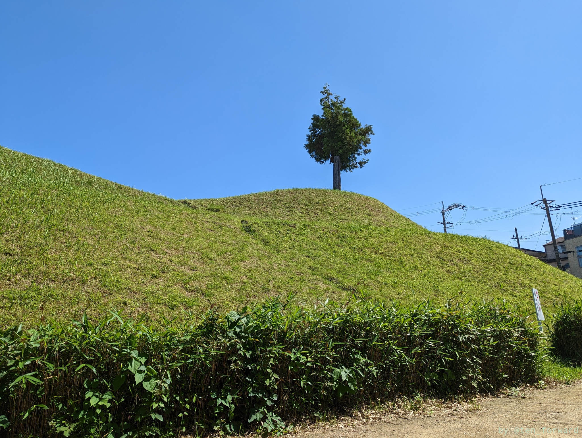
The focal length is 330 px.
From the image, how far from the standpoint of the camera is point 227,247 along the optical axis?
14.0m

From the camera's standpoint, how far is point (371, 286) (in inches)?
505

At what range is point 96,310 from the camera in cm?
769

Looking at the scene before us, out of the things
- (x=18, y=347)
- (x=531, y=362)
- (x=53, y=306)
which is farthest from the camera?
(x=53, y=306)

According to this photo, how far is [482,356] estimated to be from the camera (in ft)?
18.2

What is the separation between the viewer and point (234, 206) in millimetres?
26219

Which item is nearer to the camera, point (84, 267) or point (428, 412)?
point (428, 412)

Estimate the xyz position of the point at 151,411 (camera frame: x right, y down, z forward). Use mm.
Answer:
(-1425, 1972, 3381)

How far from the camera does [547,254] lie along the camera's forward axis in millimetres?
50531

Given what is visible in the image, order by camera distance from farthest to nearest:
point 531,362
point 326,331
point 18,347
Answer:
point 531,362
point 326,331
point 18,347

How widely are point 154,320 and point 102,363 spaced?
4761 mm

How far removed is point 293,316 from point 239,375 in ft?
3.14

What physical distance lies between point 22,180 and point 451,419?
1562 cm

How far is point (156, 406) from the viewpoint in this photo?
3.30 m

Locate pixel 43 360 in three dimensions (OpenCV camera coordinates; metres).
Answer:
(-2.37, 1.36, 3.16)

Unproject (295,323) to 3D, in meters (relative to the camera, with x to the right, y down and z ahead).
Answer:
(0.05, 1.35, 4.28)

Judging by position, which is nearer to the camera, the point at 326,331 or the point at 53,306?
the point at 326,331

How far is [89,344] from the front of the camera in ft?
11.0

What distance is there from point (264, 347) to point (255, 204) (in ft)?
76.5

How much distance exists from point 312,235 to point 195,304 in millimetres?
10312

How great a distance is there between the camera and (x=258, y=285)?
11266 mm

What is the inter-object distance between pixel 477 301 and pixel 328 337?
9.95 meters
